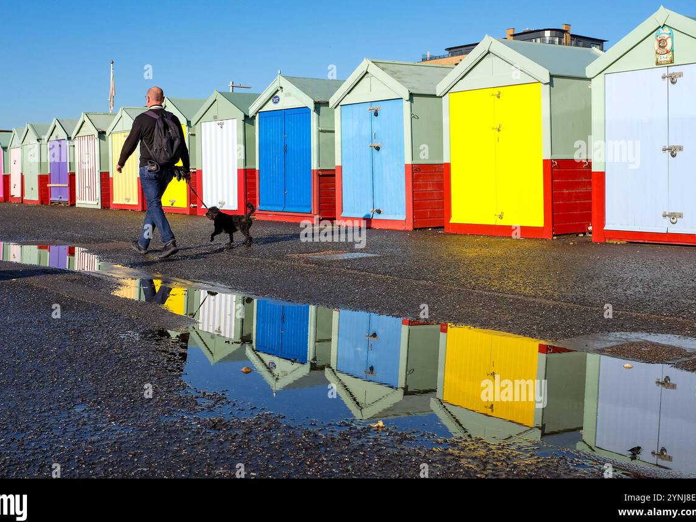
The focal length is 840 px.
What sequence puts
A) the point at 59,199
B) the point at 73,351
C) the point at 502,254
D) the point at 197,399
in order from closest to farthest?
1. the point at 197,399
2. the point at 73,351
3. the point at 502,254
4. the point at 59,199

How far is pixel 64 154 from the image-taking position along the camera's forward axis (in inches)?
1361

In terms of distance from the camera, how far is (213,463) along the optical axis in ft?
11.3

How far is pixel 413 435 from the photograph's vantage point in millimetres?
3793

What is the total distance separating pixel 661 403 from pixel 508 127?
36.3ft

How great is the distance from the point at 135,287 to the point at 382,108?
32.5 feet

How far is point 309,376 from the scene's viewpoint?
5.03 metres

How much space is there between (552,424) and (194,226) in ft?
51.0

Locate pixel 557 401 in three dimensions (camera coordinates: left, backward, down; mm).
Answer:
(-1094, -4392, 735)

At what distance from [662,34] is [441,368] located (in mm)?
9266

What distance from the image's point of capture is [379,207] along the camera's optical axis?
17.9m

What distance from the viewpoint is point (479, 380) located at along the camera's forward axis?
485 cm

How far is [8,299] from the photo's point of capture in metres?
8.04

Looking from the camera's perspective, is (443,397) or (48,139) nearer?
(443,397)

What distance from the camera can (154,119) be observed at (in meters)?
11.5

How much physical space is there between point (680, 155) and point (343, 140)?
8.25 meters

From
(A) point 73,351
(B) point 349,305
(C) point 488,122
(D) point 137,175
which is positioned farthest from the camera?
(D) point 137,175

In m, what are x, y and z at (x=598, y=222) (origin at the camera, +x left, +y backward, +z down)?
(-4.06, -13.64, -0.62)

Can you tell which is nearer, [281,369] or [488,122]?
[281,369]

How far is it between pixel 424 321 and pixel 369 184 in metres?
11.6

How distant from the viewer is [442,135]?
57.6 ft

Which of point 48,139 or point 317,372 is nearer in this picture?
point 317,372

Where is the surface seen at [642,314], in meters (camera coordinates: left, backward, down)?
(-2.40, -6.85, 0.43)
